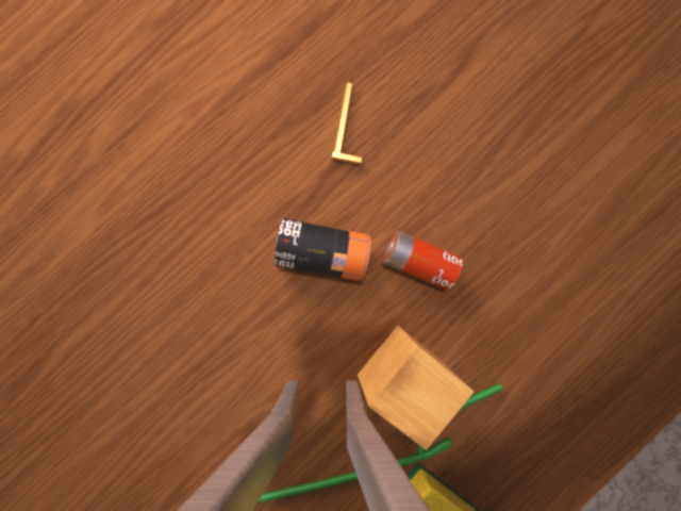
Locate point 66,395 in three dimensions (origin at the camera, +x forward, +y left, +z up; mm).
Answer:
(251, 194, -99)

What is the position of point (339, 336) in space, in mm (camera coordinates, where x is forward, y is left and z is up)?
(268, 0, -62)

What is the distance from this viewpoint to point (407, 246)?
24.2 centimetres

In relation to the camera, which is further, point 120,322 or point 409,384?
point 120,322

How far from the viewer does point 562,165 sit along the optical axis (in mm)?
275

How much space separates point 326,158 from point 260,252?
8.4cm

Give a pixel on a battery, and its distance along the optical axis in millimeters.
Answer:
(321, 250), 228 millimeters

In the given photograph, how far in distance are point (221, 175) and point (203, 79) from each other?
66mm

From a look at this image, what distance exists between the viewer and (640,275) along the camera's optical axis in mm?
289

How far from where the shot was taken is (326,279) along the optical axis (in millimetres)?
263

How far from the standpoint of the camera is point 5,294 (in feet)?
0.79

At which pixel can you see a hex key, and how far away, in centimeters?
[342,129], 25.1 centimeters

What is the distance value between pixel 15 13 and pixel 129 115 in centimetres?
9.2

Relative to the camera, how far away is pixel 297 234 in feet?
0.75

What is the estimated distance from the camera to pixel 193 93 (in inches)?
9.60

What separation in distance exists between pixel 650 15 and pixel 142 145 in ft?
1.29

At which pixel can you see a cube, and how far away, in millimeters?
(412,388), 225 millimeters

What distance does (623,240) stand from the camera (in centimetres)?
28.5
